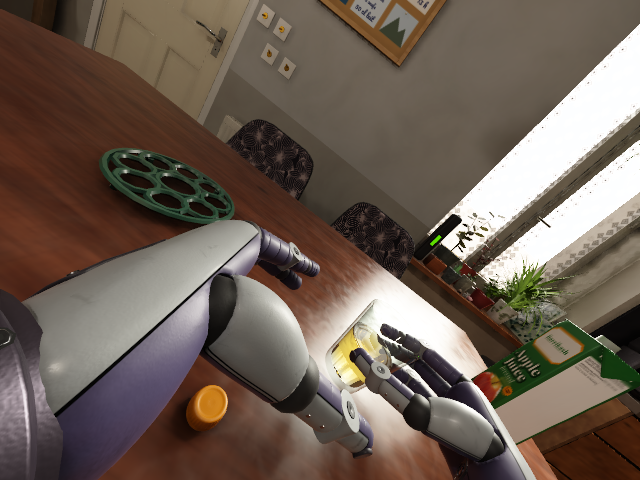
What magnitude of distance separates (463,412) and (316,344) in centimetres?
16.9

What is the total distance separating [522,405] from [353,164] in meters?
1.222

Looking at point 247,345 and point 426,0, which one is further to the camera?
point 426,0

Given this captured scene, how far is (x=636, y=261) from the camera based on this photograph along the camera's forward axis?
4.131ft

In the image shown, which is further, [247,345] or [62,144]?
[62,144]

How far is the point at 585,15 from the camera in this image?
98.1cm

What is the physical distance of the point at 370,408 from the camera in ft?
0.887

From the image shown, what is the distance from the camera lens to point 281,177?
109.2cm

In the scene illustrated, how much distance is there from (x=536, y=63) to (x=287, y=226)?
57.08 inches

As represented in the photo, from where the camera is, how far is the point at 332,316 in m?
0.368

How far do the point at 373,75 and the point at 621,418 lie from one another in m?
1.970

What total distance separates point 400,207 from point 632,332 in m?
1.396

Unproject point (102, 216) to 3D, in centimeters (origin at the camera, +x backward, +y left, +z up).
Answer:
(-24.6, 23.8, 2.6)

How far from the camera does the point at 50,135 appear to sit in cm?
29.0

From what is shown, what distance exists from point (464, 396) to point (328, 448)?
134 millimetres

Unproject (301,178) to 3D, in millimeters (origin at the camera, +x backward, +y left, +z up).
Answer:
(-1075, 89, 294)

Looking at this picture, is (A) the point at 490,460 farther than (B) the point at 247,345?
Yes

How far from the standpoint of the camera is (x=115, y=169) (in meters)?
0.289

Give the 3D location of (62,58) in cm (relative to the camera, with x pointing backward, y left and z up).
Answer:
(-48.5, 55.6, 39.2)

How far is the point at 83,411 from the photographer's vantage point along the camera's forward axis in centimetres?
3.9

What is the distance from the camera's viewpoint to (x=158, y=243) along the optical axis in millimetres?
84

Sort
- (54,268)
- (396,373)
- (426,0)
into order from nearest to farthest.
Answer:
(54,268) → (396,373) → (426,0)

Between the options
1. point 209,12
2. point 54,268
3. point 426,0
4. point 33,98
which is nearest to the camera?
point 54,268
